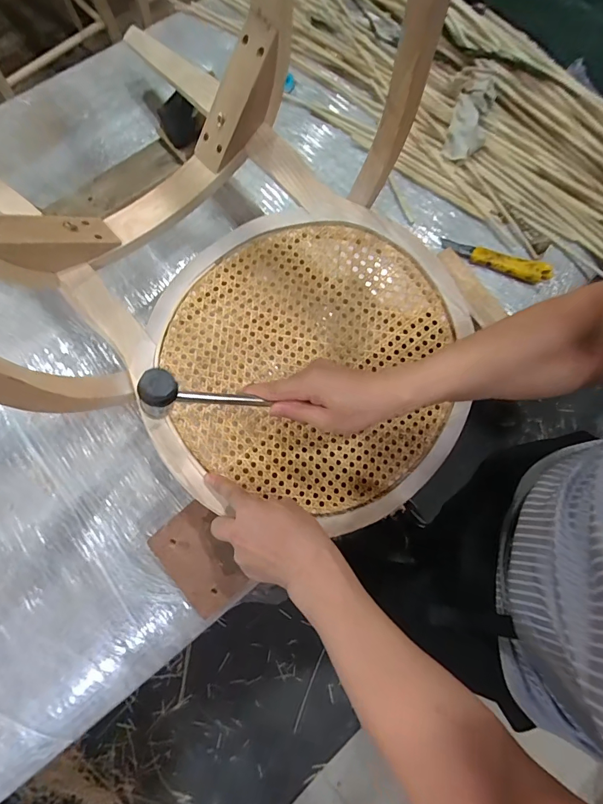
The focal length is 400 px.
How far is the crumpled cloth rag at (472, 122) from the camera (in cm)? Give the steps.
Edges: (483, 70), (458, 162)
True span ≈ 16.9 cm
Apparent span = √((483 - 458)² + (162 - 70)²) = 95 px
Distance = focal length · true span / apparent span = 400 · 16.9 / 95 = 71.2 cm
